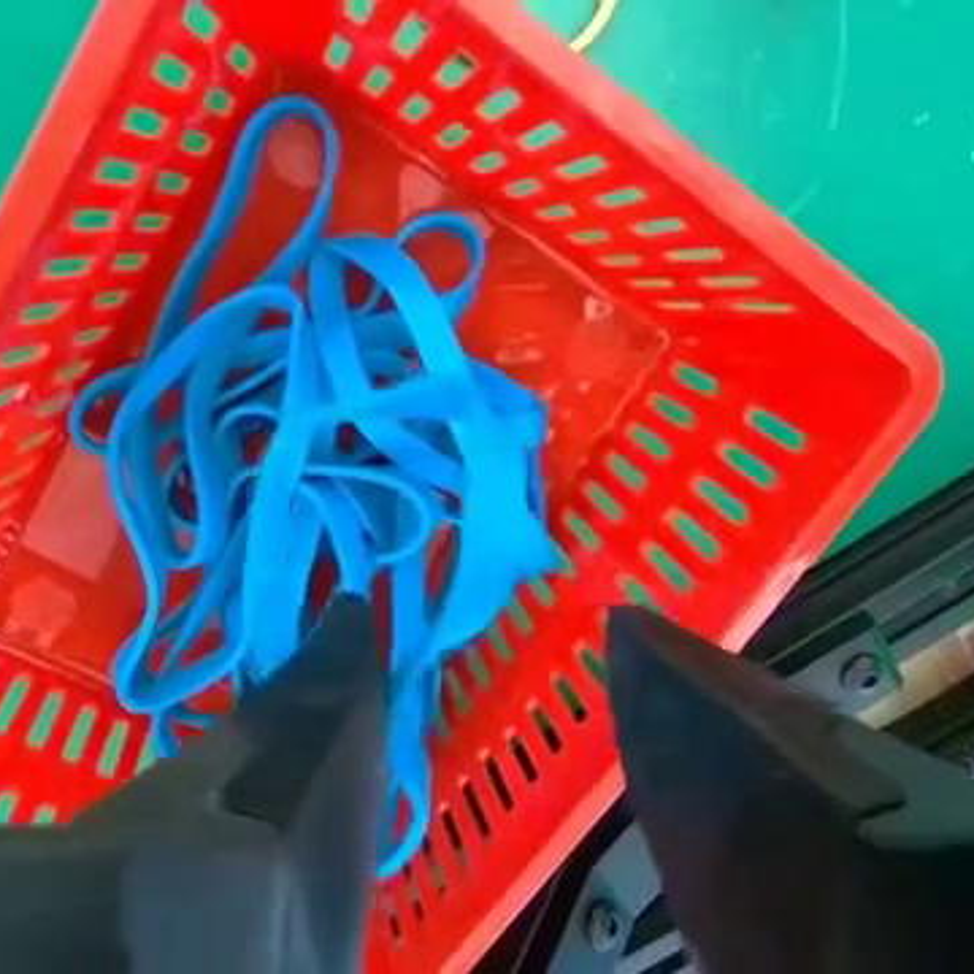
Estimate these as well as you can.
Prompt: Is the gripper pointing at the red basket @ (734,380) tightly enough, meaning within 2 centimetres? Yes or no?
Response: no

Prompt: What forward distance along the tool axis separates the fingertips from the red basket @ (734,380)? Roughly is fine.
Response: 0.05 metres

